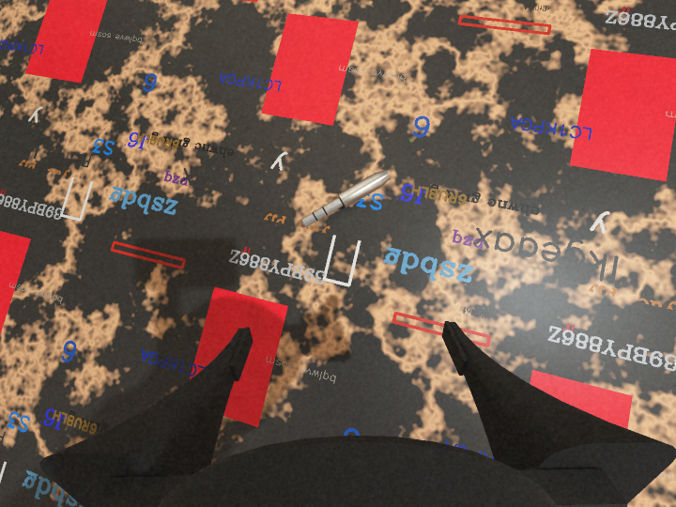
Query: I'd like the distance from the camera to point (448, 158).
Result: 0.182 meters
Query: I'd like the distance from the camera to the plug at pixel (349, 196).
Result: 0.176 meters
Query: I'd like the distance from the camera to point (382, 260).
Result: 0.180 meters
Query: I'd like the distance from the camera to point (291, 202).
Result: 0.191 meters
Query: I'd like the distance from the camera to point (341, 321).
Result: 0.179 meters
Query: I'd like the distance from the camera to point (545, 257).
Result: 0.169 meters
